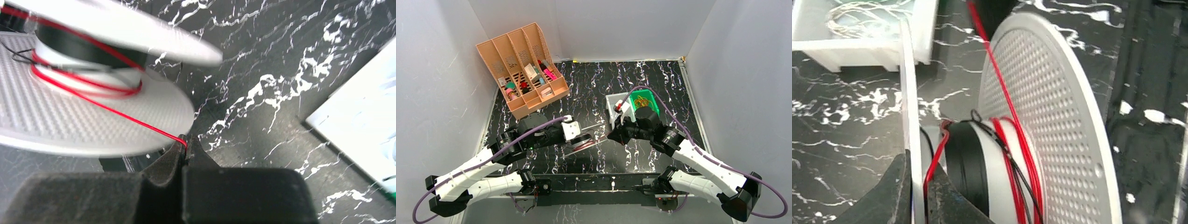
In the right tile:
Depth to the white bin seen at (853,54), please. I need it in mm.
438 millimetres or so.
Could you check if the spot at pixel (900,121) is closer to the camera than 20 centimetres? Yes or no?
No
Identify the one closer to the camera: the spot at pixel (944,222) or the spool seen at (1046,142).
That would be the spot at pixel (944,222).
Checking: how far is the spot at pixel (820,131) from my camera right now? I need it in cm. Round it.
Depth: 46 centimetres.
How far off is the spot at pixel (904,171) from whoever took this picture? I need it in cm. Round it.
12 centimetres or so.
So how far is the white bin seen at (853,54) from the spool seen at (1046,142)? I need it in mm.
They're about 338 millimetres apart.
